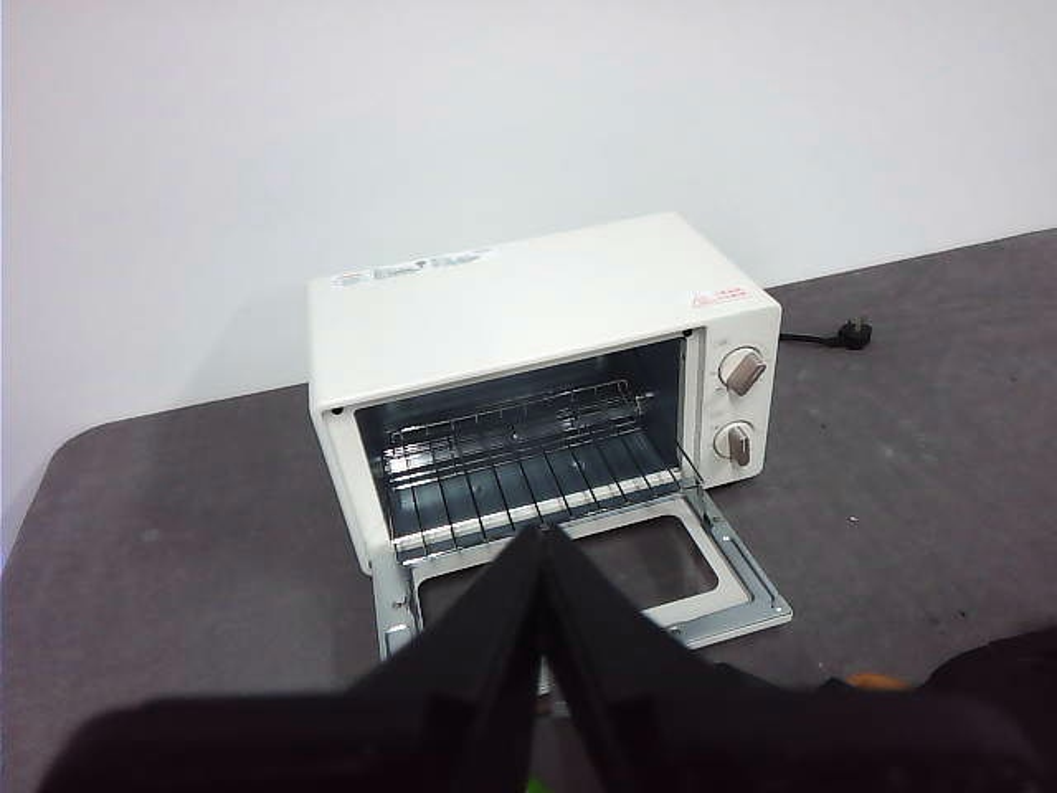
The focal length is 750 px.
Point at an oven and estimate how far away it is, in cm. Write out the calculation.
Pixel: (529, 331)
Endpoints: (318, 443), (769, 429)
Apparent span = √((769 − 318)² + (443 − 429)²) = 451 px
Physical span ≈ 37.1 cm
Depth = focal length × physical span / apparent span = 750 × 37.1 / 451 = 61.7 cm
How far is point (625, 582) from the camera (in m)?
0.630
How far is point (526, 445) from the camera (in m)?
0.727
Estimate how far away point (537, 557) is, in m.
0.113
